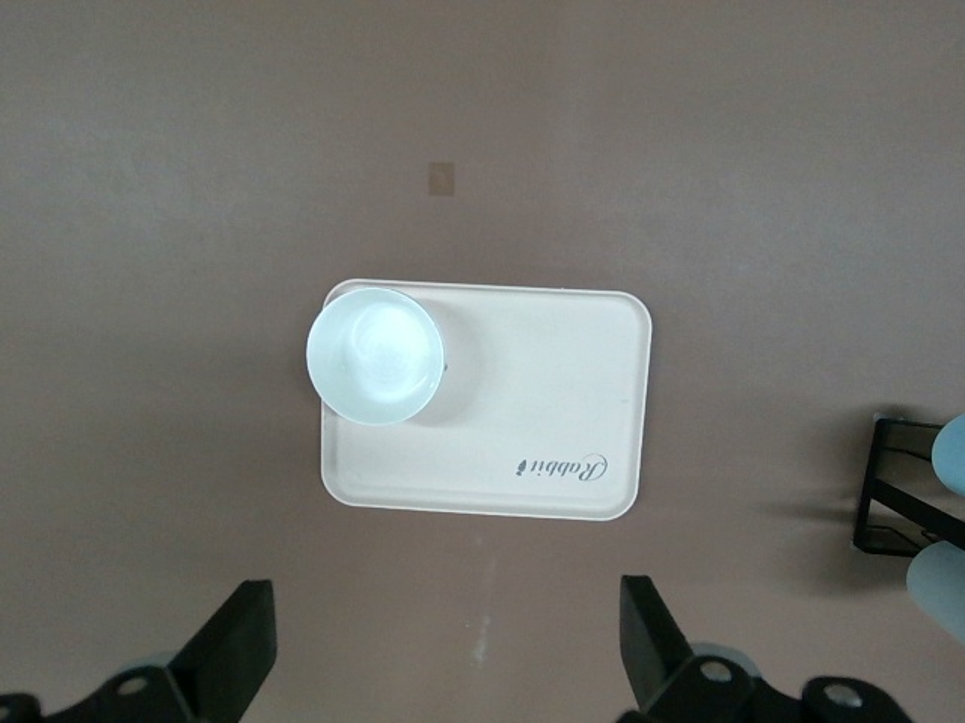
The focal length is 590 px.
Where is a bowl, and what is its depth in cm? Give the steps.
Position in the image: (373, 353)
Edge pixels: (375, 288), (375, 424)
Span in pixels = 424 - 288 = 136 px
True span ~ 12.0 cm
Depth = focal length * true span / span in pixels = 590 * 12.0 / 136 = 52.1 cm
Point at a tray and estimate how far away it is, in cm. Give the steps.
Position in the image: (531, 425)
Edge pixels: (479, 513), (490, 286)
Span in pixels = sqrt((490 - 479)**2 + (513 - 286)**2) = 227 px
True span ~ 22.2 cm
Depth = focal length * true span / span in pixels = 590 * 22.2 / 227 = 57.7 cm
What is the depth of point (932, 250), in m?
0.528
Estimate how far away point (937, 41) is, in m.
0.504
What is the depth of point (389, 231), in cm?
54.4
